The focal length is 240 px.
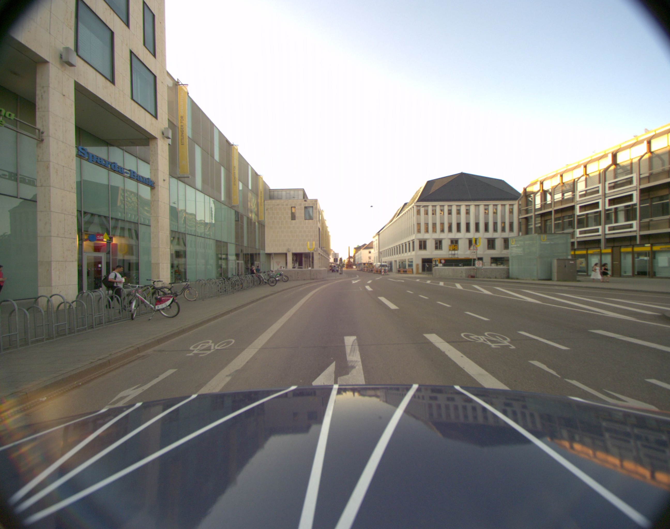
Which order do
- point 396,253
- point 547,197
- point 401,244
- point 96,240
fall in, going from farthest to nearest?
1. point 396,253
2. point 401,244
3. point 547,197
4. point 96,240

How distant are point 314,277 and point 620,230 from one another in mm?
29490

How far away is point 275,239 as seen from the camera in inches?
1720

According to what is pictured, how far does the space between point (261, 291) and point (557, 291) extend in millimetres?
17264

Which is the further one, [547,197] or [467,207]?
[467,207]

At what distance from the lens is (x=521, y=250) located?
2222 cm

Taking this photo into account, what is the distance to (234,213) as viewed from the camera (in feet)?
101

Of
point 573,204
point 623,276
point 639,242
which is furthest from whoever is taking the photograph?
point 573,204

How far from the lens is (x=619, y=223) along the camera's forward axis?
23.0 metres

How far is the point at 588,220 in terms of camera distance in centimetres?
2568

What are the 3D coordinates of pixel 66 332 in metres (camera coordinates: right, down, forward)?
(-7.37, 1.77, 6.44)

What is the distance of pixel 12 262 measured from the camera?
9946 millimetres

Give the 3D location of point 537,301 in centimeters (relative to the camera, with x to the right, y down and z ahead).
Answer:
(783, 134, 918)

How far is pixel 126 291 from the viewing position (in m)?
7.31

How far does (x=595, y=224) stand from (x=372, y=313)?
33102mm

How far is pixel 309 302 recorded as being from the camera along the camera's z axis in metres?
10.6

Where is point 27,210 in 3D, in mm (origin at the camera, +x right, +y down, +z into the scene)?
(-13708, -2530, 10455)

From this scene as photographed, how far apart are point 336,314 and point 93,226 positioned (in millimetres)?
15798

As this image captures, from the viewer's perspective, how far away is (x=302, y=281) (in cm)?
2365

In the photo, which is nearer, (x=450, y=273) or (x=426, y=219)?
(x=450, y=273)

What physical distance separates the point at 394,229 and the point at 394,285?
4548 cm

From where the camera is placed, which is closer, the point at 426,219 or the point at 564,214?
the point at 564,214

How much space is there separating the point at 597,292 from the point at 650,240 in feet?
51.9
